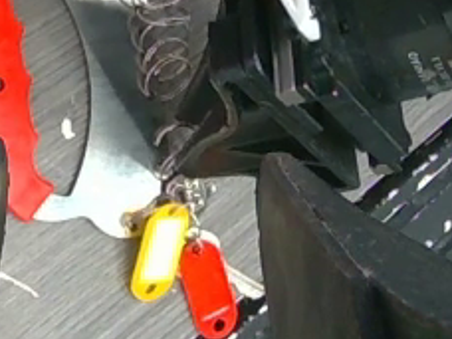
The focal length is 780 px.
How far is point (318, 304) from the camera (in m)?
0.097
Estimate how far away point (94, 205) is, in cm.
34.3
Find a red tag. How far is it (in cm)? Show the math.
Position in the image: (205, 276)
Opposite edges: (194, 243), (223, 337)
Apparent span = √((223 − 194)² + (337 − 243)²) = 98 px
Actual span ≈ 4.8 cm
Distance from the camera = focal length × actual span ÷ apparent span = 780 × 4.8 ÷ 98 = 38.2 cm
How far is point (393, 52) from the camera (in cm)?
24.2
